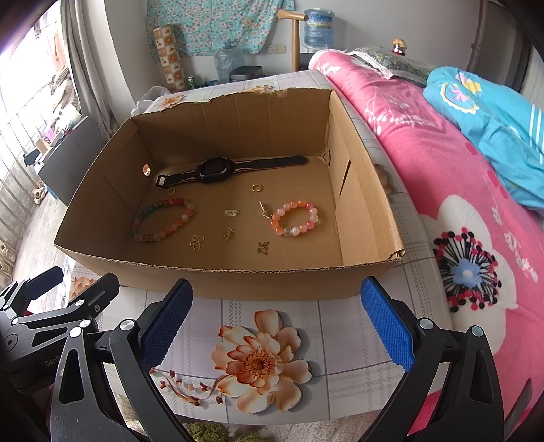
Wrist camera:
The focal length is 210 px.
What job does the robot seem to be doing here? Sorting or packing small accessories
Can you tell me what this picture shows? Black gripper fingers are in front of an open cardboard box holding a black watch, beaded bracelets and small pieces of jewellery, on a flower-patterned surface beside a pink floral fabric.
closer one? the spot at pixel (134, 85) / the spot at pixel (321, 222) the spot at pixel (321, 222)
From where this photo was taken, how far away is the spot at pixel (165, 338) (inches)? roughly 2.6 inches
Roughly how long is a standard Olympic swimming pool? 50 metres
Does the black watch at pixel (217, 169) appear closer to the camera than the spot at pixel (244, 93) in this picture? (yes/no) no
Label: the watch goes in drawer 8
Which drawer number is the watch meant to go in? Drawer 8
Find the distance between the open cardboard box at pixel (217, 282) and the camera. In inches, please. roughly 5.0 inches
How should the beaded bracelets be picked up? Grip them gently and lift slowly so the beads don't catch or the string doesn't snap.
